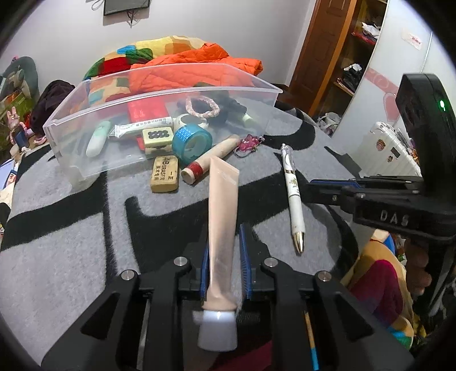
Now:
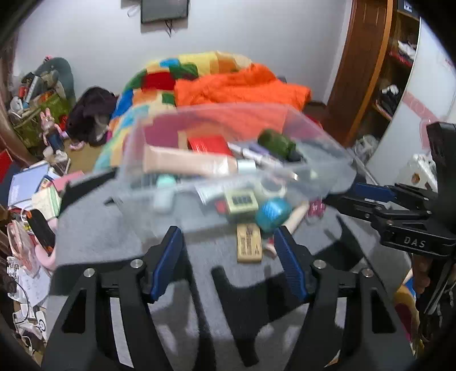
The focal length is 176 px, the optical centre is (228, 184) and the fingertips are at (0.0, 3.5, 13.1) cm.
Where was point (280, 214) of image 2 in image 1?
[193, 134]
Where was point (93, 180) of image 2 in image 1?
[43, 147]
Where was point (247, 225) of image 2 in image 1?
[165, 156]
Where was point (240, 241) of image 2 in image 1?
[155, 170]
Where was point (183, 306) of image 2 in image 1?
[94, 239]
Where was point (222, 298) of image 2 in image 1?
[132, 228]
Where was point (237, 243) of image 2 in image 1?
[152, 172]
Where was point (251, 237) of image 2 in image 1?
[167, 166]
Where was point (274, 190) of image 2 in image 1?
[193, 122]
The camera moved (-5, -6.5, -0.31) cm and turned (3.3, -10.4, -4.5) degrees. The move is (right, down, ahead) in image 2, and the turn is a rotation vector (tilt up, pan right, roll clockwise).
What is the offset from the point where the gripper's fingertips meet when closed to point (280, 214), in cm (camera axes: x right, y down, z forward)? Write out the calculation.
Match in image 1: (193, 134)
Lens distortion: small
Corrected for the turn = (193, 134) rotated by (-3.3, 10.4, 4.5) degrees = (229, 144)
Disparity in y = 144 - 214 = -70 px
Pixels from centre = 144 - 184 = -40 px
Depth = (focal length * move down - pixels from centre * move ahead) / disparity = (176 * (-6.5) - (-40) * (-0.31)) / (-70) = (-1144 - 12.4) / (-70) = -1156.4 / (-70) = 16.5 cm
Right of the camera ~ 5.1 cm
Down from the camera ~ 3.0 cm
From the fingertips = (right, down, depth) - fingertips = (5.1, 3.0, 16.5) - (0.0, 3.5, 13.1) = (5.1, -0.5, 3.4) cm
Between the fingers? no
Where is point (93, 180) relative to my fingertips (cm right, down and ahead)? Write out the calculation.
Match in image 1: (43, 147)
Lens distortion: too large to triangulate
Depth by eye ~ 21.8 cm
Right of the camera ~ -21.4 cm
Down from the camera ~ -0.7 cm
From the fingertips = (right, down, depth) - fingertips = (-21.4, -0.7, 21.8) - (0.0, 3.5, 13.1) = (-21.4, -4.2, 8.7) cm
Between the fingers? no
